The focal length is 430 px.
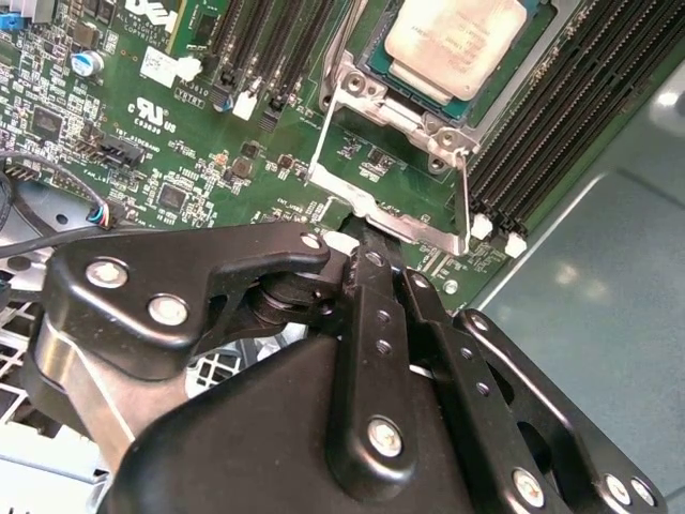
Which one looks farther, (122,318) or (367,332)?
(367,332)

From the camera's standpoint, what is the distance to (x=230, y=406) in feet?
0.204

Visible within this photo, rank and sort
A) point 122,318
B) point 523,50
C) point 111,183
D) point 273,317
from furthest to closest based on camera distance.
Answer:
1. point 111,183
2. point 523,50
3. point 273,317
4. point 122,318

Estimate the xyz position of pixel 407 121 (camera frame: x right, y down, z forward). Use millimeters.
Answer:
(28, -56, 178)

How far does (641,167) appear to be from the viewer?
0.171 meters

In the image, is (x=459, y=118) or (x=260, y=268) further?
(x=459, y=118)

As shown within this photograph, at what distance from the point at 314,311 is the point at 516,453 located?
0.059 meters

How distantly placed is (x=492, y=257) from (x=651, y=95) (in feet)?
0.317

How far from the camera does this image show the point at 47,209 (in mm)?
214

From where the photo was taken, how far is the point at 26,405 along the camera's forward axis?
0.178 m

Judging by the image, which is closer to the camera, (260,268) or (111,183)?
(260,268)

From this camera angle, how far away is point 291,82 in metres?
0.173

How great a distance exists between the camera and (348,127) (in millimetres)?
184

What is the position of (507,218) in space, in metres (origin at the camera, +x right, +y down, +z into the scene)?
(0.076, -0.016, 0.194)

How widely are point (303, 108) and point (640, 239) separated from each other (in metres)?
0.142

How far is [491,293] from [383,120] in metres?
0.109

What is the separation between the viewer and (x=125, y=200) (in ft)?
0.656

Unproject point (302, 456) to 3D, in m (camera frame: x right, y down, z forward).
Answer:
(-0.005, 0.029, 0.061)

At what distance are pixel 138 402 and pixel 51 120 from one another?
16.9 cm

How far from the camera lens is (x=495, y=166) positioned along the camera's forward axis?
0.631 ft

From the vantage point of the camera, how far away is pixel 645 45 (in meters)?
0.169

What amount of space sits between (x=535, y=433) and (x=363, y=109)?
13.2 centimetres

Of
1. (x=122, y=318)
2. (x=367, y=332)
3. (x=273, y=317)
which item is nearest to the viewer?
(x=122, y=318)
